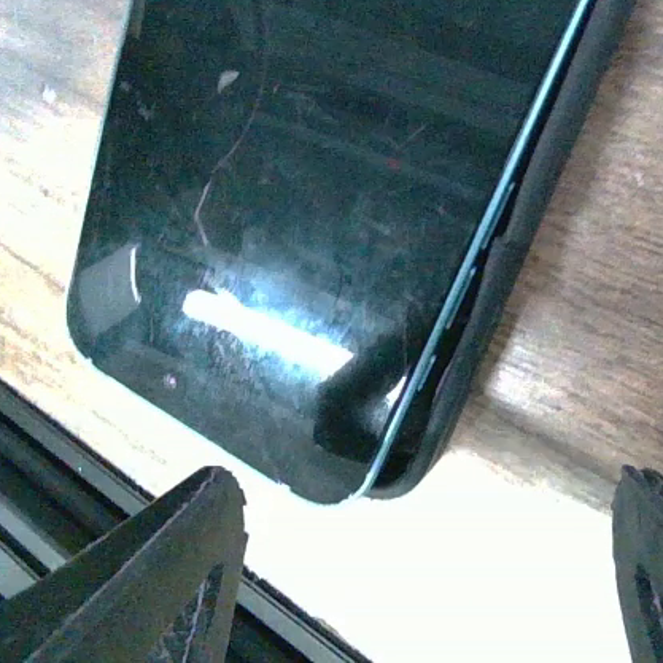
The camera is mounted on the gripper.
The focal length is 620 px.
Operator: From the hand camera, give the phone located at <352, 91>'s vertical offset from the gripper centerline. In centimetres, please. Use a full sentence.
Robot: Relative to where the jaws point in the wrist view, the phone located at <352, 91> is 5.8 cm up.
Operator: I need to center on the phone located at <352, 91>. Shift left or right? Use a full sentence.
Robot: In the photo, the phone located at <352, 91> is found to the left of the gripper.
Operator: Is the phone located at <352, 91> still farther away than 1 cm along the line the tool tip is pointing? (yes/no)
Robot: Yes
